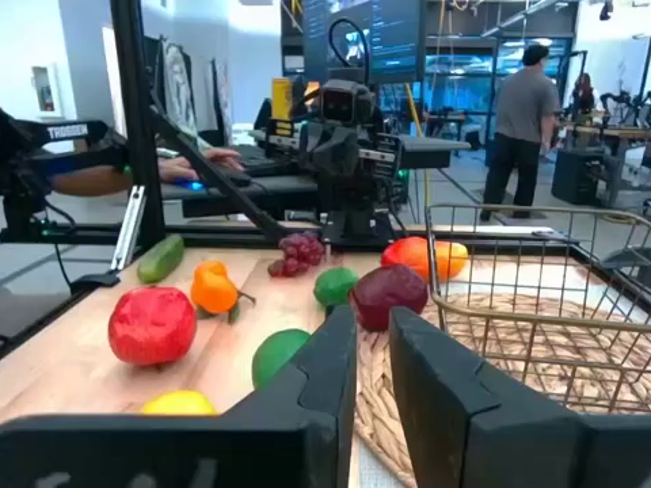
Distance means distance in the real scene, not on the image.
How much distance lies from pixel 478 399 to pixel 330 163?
499 mm

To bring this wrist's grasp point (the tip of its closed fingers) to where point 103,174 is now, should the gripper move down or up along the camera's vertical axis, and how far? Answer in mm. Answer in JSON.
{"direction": "up", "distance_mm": 147}

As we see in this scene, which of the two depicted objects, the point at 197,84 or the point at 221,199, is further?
the point at 197,84

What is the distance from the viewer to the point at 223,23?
5.410 metres

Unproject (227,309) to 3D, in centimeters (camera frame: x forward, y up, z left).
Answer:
(51.9, -7.7, 11.5)

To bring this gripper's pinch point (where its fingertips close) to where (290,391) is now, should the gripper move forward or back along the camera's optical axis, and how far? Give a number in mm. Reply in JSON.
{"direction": "back", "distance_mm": 45}

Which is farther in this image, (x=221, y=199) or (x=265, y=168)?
(x=265, y=168)

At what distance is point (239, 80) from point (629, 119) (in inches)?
177.14

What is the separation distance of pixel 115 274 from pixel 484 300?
20.59 inches

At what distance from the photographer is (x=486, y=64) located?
5.080 m

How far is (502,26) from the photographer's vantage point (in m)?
4.938

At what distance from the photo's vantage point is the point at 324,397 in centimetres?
6.2

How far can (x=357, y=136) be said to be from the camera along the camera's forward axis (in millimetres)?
564

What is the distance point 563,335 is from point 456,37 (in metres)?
5.361

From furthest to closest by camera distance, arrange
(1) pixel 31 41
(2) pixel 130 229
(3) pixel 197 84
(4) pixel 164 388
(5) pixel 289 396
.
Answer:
(3) pixel 197 84
(1) pixel 31 41
(2) pixel 130 229
(4) pixel 164 388
(5) pixel 289 396

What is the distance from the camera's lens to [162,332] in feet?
1.304

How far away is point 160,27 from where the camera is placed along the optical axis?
5.230m

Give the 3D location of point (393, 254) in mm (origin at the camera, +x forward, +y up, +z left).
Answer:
(626, -15, -98)

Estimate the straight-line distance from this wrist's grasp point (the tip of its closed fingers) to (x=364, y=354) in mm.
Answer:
335

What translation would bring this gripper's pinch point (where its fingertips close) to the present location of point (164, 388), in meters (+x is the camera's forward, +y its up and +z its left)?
(0.291, -0.112, 0.159)

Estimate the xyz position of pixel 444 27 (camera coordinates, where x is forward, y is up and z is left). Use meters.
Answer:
(5.049, 2.506, -1.378)

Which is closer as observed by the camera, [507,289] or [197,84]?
[507,289]

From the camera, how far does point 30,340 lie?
47.7cm

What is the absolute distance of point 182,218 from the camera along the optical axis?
36.63 inches

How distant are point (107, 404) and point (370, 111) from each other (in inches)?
17.67

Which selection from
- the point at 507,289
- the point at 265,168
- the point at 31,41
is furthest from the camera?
the point at 31,41

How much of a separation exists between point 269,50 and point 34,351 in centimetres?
574.7
